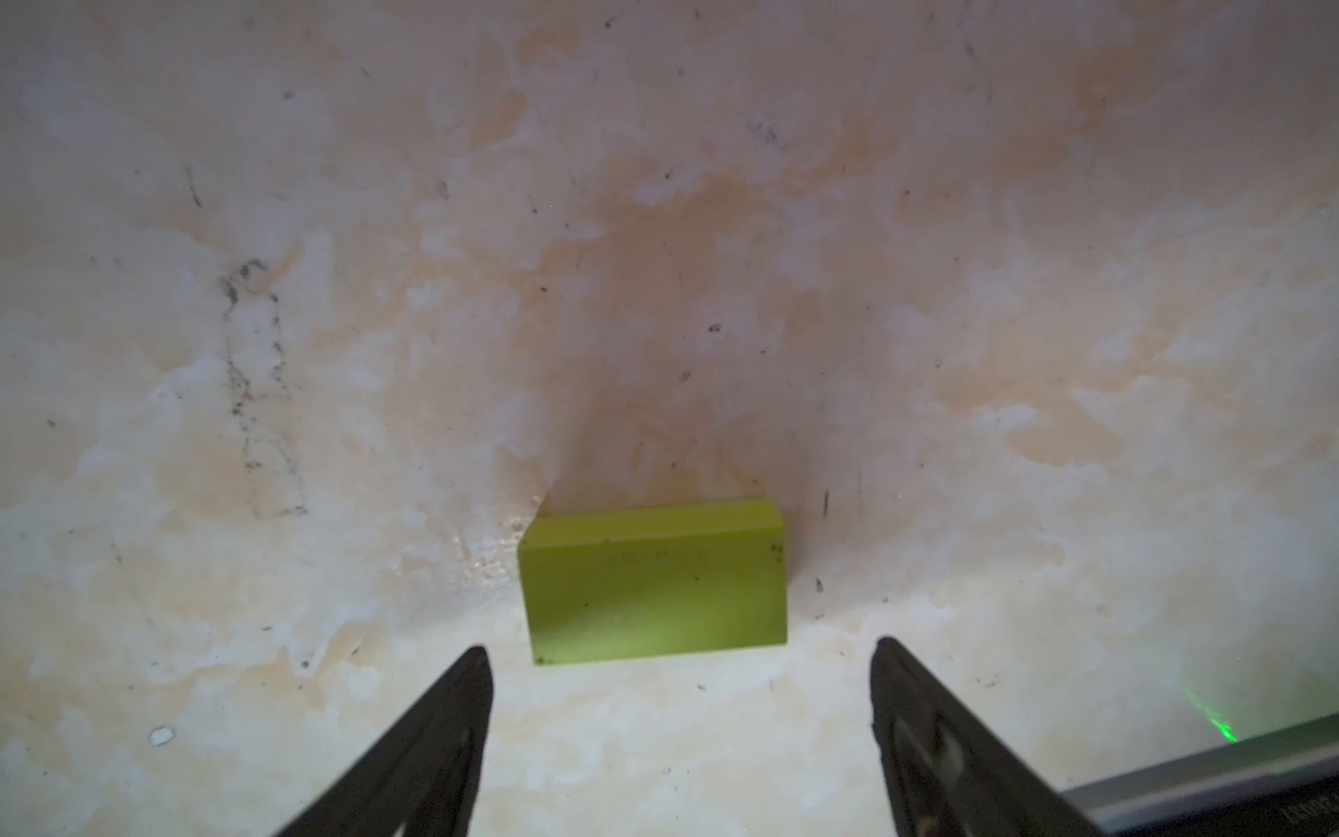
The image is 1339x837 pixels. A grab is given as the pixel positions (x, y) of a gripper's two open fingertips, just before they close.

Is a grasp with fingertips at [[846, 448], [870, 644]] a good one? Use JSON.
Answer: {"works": false, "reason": "misses"}

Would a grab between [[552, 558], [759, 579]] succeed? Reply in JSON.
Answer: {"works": false, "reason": "too_narrow"}

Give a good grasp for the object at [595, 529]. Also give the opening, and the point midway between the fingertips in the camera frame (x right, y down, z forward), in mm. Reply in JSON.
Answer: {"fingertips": [[646, 464], [665, 663]], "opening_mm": 52, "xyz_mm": [-4, 36, 117]}

